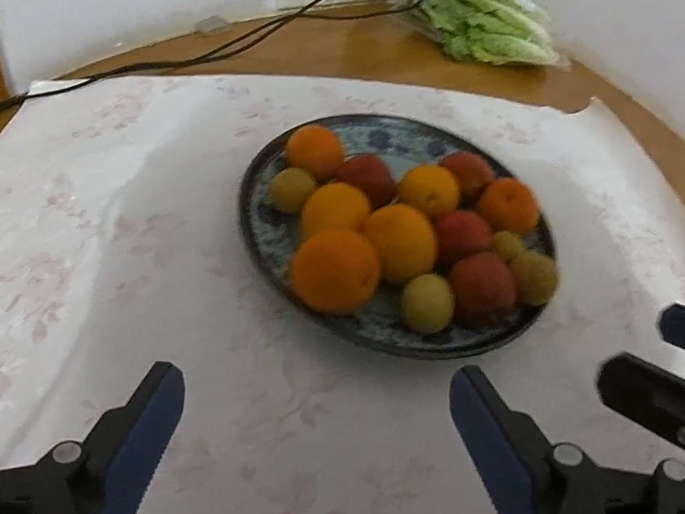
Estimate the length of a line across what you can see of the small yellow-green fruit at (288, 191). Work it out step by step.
Physical size ≈ 2.4 cm
Edge pixels: (276, 208), (304, 171)
Size in the image = √((304 - 276)² + (208 - 171)²) = 46 px
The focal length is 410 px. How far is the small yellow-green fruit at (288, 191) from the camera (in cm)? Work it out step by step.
Distance = focal length × physical size / size in the image = 410 × 2.4 / 46 = 21.4 cm
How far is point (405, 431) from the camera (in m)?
0.156
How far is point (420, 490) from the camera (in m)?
0.140
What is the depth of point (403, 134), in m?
0.267
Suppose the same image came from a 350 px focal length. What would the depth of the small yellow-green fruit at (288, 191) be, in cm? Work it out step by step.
Distance = focal length × physical size / size in the image = 350 × 2.4 / 46 = 18.3 cm
